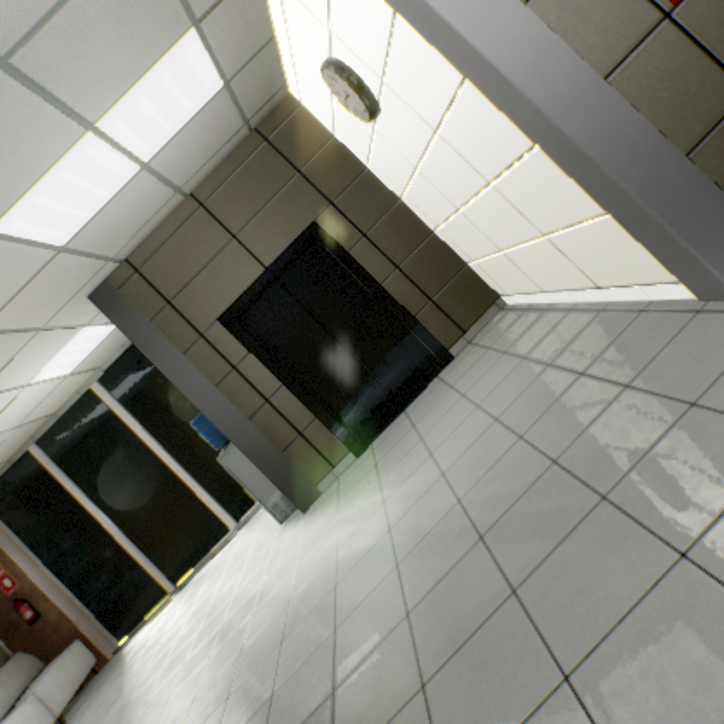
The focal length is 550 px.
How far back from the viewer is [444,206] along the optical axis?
4.85 m

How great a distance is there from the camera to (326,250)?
5994 mm

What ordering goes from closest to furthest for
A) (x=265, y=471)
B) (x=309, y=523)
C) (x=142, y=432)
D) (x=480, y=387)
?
(x=480, y=387), (x=309, y=523), (x=265, y=471), (x=142, y=432)

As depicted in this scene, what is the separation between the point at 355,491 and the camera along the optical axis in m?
5.18

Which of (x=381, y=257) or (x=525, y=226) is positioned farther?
(x=381, y=257)

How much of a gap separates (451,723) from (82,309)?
5512 mm

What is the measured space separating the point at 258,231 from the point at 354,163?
127cm

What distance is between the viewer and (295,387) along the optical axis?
19.6 feet

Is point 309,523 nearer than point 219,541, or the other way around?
point 309,523

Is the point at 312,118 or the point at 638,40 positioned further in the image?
the point at 312,118

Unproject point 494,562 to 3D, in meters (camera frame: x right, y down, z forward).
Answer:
(0.56, 0.84, 2.56)

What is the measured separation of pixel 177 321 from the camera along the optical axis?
5.90 meters

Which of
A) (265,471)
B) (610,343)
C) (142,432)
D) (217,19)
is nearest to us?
(610,343)

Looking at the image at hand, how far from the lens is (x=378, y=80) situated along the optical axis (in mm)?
3567

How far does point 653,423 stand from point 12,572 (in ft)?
31.9

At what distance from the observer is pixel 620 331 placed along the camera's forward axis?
10.7 feet

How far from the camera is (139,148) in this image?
4.16 meters

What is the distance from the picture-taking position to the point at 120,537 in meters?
8.99

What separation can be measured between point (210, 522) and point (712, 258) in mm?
8229

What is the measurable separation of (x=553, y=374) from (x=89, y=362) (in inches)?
265

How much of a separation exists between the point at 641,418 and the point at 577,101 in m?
1.41

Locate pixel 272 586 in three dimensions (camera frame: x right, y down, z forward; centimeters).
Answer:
(-77, 186, 500)

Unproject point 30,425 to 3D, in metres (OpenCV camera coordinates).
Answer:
(-4.86, 0.88, 8.08)
